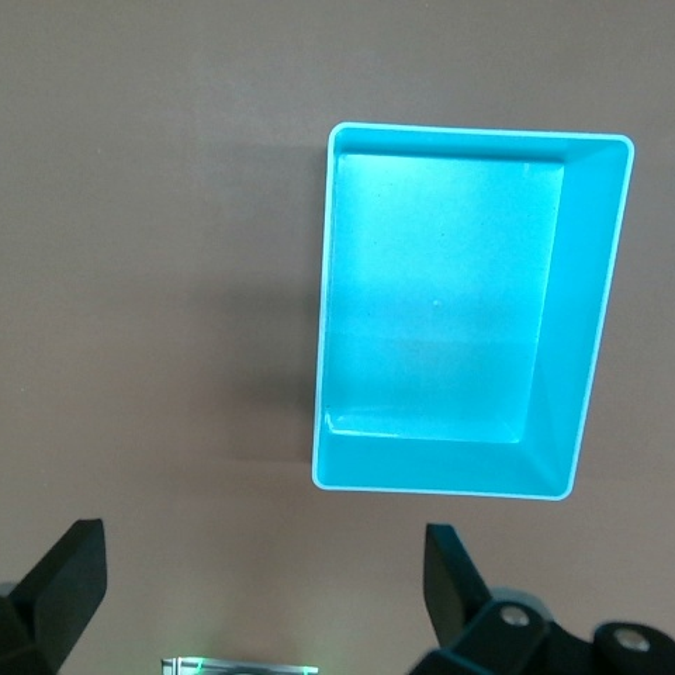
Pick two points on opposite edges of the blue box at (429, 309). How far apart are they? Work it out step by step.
Actual size ≈ 25.9 cm
Edge pixels: (322, 304), (602, 318)
Size in the image = √((602 − 322)² + (318 − 304)²) = 280 px
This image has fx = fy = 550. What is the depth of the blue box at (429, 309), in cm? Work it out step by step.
Distance from the camera = focal length × actual size / size in the image = 550 × 25.9 / 280 = 50.9 cm
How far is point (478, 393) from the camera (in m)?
0.58
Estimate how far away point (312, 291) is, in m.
0.56
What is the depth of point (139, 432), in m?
0.60
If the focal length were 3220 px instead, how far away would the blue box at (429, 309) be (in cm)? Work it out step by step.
Distance from the camera = focal length × actual size / size in the image = 3220 × 25.9 / 280 = 297.9 cm
